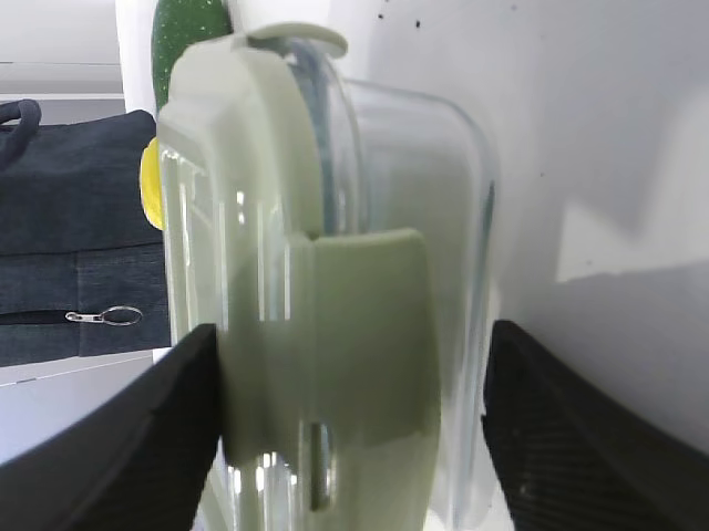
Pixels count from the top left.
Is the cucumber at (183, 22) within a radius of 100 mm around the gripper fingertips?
No
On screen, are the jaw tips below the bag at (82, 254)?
Yes
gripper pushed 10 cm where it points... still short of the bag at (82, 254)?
Yes
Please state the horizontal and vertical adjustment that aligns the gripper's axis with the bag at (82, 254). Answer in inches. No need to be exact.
Left: 7 in, then down: 4 in
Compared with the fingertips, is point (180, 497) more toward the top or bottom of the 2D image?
Bottom
